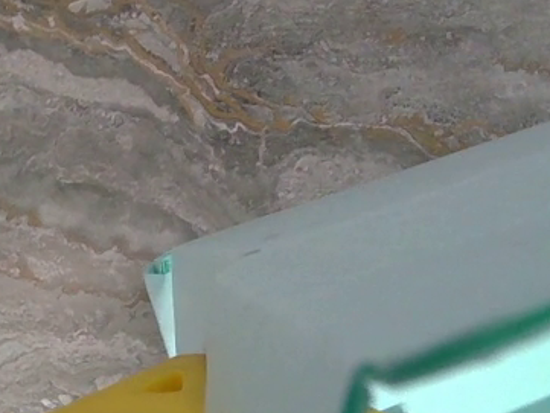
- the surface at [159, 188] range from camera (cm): 21.7
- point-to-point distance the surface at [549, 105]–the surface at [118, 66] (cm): 17.6
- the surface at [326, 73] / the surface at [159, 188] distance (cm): 8.1
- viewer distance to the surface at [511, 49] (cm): 25.8
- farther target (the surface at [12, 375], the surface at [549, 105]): surface at [549, 105]
